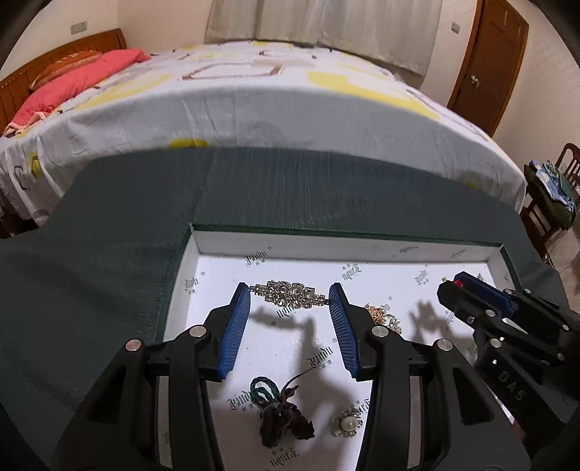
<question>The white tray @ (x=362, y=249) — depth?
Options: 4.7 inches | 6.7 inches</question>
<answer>6.7 inches</answer>
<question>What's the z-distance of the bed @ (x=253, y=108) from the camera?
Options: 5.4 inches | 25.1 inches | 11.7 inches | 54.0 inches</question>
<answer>11.7 inches</answer>
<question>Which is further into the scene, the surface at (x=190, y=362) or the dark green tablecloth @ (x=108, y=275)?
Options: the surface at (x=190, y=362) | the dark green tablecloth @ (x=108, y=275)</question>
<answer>the dark green tablecloth @ (x=108, y=275)</answer>
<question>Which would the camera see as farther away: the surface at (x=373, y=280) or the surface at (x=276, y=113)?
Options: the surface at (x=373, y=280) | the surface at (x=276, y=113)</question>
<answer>the surface at (x=276, y=113)</answer>
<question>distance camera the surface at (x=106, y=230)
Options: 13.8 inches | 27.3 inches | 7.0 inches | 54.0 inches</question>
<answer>7.0 inches</answer>
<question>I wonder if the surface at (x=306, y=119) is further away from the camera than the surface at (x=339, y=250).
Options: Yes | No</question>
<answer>Yes</answer>
